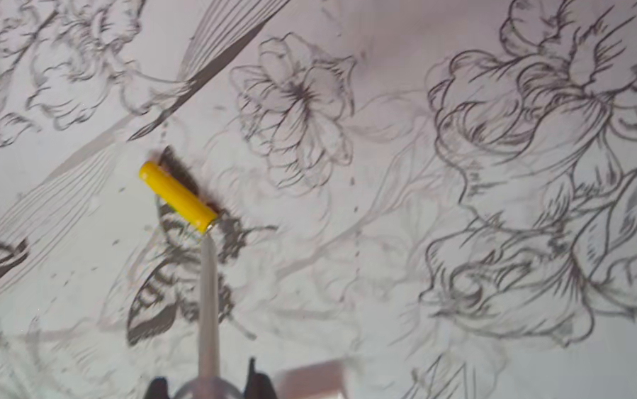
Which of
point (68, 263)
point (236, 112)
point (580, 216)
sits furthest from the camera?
point (68, 263)

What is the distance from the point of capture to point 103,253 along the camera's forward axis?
23.3 cm

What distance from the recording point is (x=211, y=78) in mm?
217

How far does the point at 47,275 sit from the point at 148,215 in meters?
0.07

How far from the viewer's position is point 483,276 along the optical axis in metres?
0.20

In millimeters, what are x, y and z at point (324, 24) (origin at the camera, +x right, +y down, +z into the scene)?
(2, -71, 206)

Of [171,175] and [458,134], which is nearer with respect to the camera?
[458,134]

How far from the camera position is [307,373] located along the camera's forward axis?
21.4 cm

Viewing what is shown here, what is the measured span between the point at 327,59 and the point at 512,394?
0.13 metres

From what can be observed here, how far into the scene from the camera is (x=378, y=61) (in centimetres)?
20.2

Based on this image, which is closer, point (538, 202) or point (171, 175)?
point (538, 202)

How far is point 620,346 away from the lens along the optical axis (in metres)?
0.19

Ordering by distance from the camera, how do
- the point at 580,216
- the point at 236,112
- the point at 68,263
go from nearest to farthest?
the point at 580,216, the point at 236,112, the point at 68,263

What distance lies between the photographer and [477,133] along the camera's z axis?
0.20 metres

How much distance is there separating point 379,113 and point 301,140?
3.4 cm

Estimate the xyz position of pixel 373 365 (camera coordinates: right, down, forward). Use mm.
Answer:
(18, 59, 208)

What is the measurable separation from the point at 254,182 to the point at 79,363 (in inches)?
5.11

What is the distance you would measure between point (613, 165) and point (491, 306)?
0.198ft

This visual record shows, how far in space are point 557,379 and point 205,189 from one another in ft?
0.48

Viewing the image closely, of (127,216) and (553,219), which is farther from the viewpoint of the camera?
(127,216)

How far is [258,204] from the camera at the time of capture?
21.5cm

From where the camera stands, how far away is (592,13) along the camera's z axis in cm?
18.8

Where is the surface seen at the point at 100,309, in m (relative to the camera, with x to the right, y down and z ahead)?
(-0.111, 0.053, 0.234)
